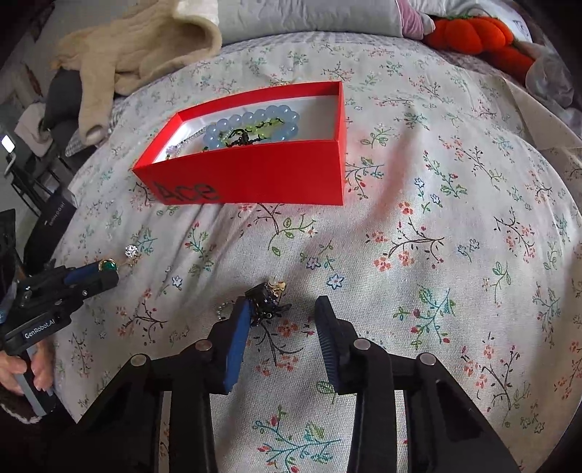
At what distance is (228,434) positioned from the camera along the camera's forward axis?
8.8 centimetres

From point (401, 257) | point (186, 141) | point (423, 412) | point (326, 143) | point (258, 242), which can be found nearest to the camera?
point (423, 412)

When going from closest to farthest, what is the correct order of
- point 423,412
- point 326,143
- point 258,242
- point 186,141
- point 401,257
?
point 423,412 → point 326,143 → point 401,257 → point 258,242 → point 186,141

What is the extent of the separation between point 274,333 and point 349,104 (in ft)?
0.803

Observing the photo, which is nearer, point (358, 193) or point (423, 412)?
point (423, 412)

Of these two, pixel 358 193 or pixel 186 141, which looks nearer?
pixel 358 193

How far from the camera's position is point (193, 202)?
19.2 cm

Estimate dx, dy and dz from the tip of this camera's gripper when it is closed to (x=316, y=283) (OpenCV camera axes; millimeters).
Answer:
(18, -14, 2)

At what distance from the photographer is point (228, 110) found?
18.7 cm

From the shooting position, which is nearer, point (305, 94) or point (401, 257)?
point (401, 257)

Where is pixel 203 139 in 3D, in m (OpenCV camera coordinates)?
(-0.064, -0.084, 0.154)

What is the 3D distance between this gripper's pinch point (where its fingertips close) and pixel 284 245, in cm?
4.2

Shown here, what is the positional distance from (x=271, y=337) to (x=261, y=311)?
0.016 m

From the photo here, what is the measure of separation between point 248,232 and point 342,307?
8.1 centimetres

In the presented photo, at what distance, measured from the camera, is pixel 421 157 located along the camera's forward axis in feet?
0.515

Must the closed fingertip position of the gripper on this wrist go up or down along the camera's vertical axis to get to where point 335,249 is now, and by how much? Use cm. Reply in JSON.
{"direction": "up", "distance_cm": 3.4}

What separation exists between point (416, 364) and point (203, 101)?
0.473 metres

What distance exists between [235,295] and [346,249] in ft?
0.247

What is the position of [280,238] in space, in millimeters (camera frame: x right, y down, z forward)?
(-3, -5, 150)

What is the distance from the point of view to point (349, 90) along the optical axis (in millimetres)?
245

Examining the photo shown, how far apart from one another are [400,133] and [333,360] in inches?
8.26

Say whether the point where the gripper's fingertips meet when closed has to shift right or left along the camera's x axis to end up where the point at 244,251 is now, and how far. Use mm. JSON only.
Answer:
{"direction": "left", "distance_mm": 28}

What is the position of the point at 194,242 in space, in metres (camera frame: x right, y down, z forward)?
(-0.075, -0.003, 0.175)

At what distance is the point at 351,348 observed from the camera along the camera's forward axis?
73 millimetres

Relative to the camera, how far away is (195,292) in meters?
0.149

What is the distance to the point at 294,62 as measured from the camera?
30.9 cm

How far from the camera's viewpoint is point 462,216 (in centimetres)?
13.0
